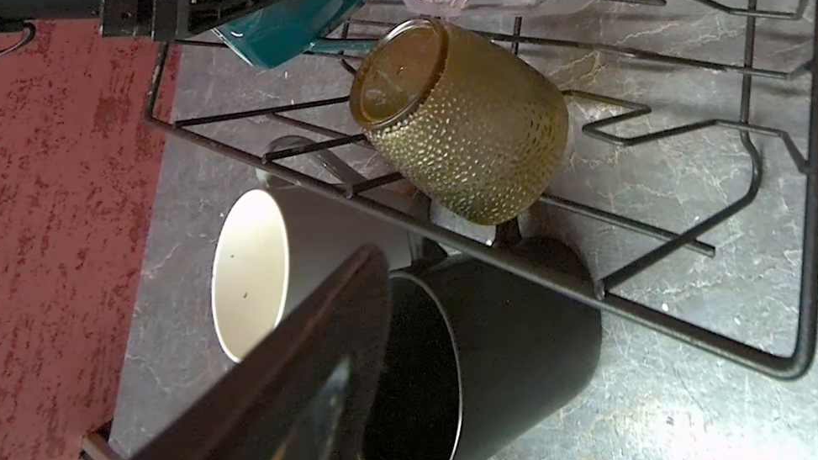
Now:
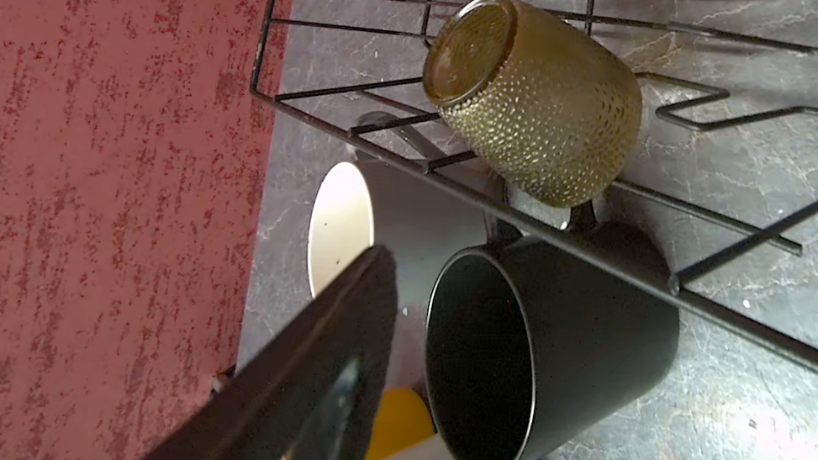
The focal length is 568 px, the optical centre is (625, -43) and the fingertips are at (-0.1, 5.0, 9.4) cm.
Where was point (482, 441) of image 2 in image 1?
out of view
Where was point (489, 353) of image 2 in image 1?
[412, 377]
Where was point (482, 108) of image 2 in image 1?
[413, 131]
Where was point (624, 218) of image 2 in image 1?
[548, 232]
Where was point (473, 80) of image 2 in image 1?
[403, 103]
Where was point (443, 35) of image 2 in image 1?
[369, 58]
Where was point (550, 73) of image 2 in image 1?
[480, 94]
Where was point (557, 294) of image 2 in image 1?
[482, 311]
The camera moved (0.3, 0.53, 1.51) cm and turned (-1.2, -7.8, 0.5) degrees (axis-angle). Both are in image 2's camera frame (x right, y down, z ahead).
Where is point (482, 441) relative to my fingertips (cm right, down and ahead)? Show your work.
In image 1: out of view, so can't triangulate
Depth: about 25.1 cm
Right of the camera: about -6.4 cm
Down from the camera: about 20.1 cm
From the fingertips = (right, down, depth) - fingertips = (-6.4, 20.1, 25.1) - (-0.1, 5.0, 9.4) = (-6.3, 15.1, 15.7) cm
Would closing now pinch that exact spot? no
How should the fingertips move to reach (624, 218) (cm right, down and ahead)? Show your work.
In image 1: (548, 232)
Lens distortion: small
Corrected for the turn = (548, 232) rotated by (1.2, 7.8, -0.5) degrees = (628, 215)
Shift in x = 628 - 624 = 4 px, too small to triangulate
Depth: about 32.4 cm
Right of the camera: about -0.1 cm
Down from the camera: about 14.0 cm
From the fingertips = (right, down, depth) - fingertips = (-0.1, 14.0, 32.4) - (-0.1, 5.0, 9.4) = (0.0, 9.0, 23.0) cm
Would closing now pinch that exact spot? no
